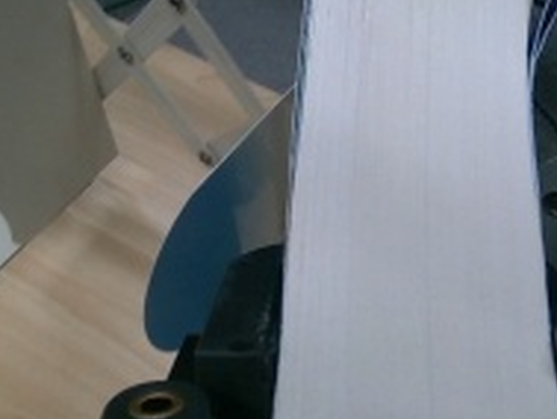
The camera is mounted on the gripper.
Operator: Depth ordering question: the book at (419, 228) in front of the surface at (86, 261) relative to the camera?
[A] Yes
[B] No
Robot: [A] Yes
Operator: What's the z-distance of the surface at (263, 178) from the camera?
[A] 15.7 cm
[B] 22.8 cm
Robot: [B] 22.8 cm
Operator: I need the actual distance from the book at (419, 228) to the surface at (396, 287), not the on-screen one. Report lengths in centimeters.
Robot: 0.8 cm
Operator: How far is the surface at (86, 261) from the surface at (496, 107)?
[A] 30.9 cm
[B] 15.9 cm
Robot: [A] 30.9 cm
Operator: how far away is the surface at (263, 178) from the surface at (204, 149)
[A] 7.3 cm
[B] 20.7 cm
[C] 14.6 cm
[D] 10.4 cm
Robot: [D] 10.4 cm
Operator: Tell me the depth offset from the surface at (502, 166) to the surface at (204, 149).
[A] 24.4 cm
[B] 15.5 cm
Robot: [A] 24.4 cm
Operator: Kindly provide the distance between the surface at (511, 181) and the surface at (502, 166). Report lengths in centimeters.
Robot: 0.2 cm
